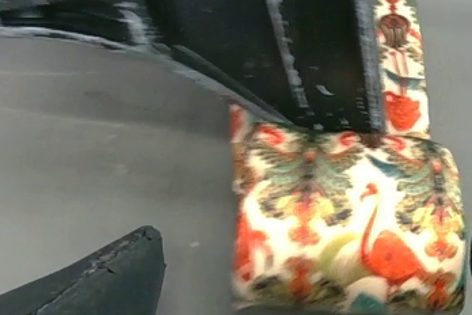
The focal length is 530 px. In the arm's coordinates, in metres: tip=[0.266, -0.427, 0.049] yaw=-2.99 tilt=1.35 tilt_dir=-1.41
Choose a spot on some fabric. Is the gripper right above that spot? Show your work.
Fabric: pixel (350, 220)
Where the gripper would land: (314, 238)
Offset right in the image: about 0.010 m
Offset up in the image: about -0.002 m
Image right, in the arm's axes = (cos(yaw), sin(yaw)) = (cos(-2.99), sin(-2.99)) = (-0.989, -0.151)
Image up, in the arm's axes = (-sin(yaw), cos(yaw)) = (0.151, -0.989)
Move = offset right * image right + offset up * image up = 0.010 * (-0.989, -0.151) + (-0.002) * (0.151, -0.989) = (-0.010, 0.000) m
Target = tip + move = (0.266, -0.427) + (-0.010, 0.000) = (0.256, -0.427) m
Length of the move = sqrt((-0.010)^2 + 0.000^2) = 0.010 m
Lined up (within 0.02 m)? 0.010 < 0.02, so yes
